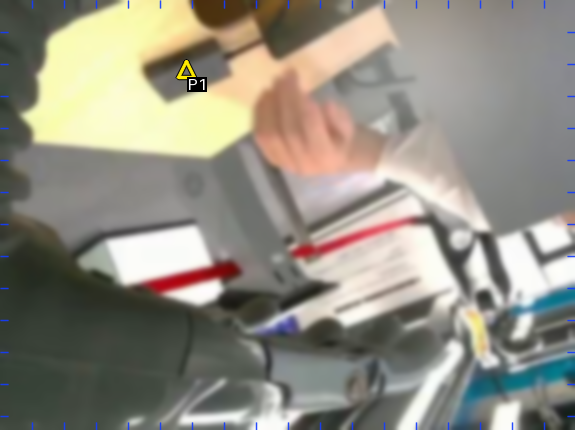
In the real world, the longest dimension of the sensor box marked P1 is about 6.8 cm.
